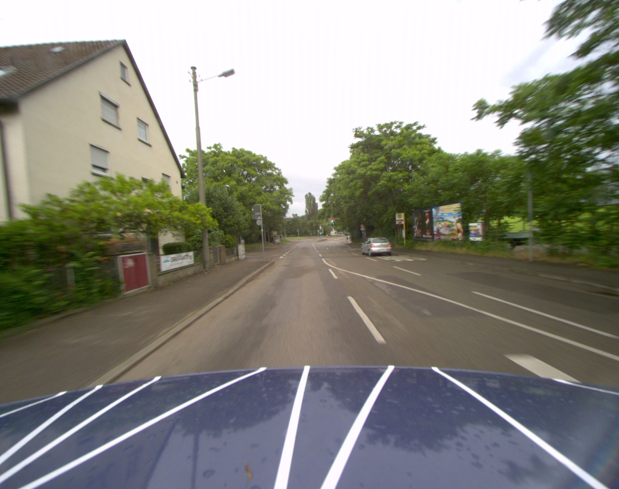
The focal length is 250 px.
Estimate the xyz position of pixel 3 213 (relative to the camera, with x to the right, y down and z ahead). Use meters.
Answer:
(-9.93, -0.99, 8.01)

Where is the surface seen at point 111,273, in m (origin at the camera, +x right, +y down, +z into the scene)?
(-5.44, 0.79, 6.83)

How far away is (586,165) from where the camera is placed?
335 inches

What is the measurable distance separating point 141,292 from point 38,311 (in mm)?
3007

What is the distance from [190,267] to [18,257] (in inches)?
250

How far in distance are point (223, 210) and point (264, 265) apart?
5.96m

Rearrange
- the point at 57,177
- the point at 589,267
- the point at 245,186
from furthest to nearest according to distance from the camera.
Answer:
1. the point at 245,186
2. the point at 57,177
3. the point at 589,267

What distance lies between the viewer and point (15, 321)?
4.48 meters

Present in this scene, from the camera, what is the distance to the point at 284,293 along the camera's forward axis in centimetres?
777

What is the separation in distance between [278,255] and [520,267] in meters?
18.8

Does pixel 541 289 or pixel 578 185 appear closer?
pixel 541 289

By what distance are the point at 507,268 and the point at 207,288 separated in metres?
12.1

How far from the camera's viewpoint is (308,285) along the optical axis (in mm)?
8846

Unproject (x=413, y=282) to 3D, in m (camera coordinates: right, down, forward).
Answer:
(3.85, 1.39, 9.22)

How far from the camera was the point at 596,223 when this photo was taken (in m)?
8.16

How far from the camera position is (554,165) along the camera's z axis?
9085mm

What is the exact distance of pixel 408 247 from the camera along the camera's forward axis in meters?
22.5

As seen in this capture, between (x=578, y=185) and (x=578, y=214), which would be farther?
(x=578, y=185)

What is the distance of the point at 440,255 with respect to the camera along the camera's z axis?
16.8 metres

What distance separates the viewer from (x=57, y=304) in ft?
17.3

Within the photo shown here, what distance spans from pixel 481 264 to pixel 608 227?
4912 millimetres

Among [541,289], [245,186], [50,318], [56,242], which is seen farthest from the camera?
[245,186]

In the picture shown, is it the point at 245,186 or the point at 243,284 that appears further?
the point at 245,186
